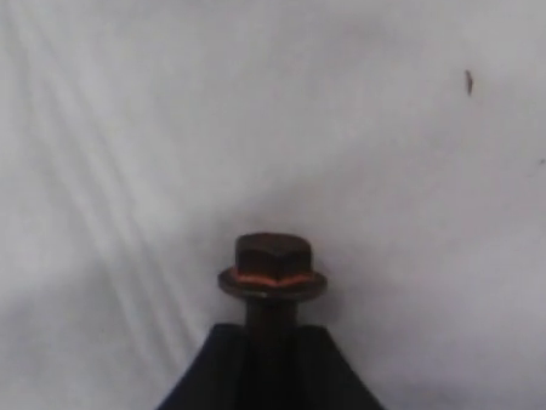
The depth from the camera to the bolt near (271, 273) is 0.103 metres.
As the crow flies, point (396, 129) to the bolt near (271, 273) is 0.042 metres.
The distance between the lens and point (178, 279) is 0.121 metres.
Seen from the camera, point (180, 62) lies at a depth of 0.118 metres.
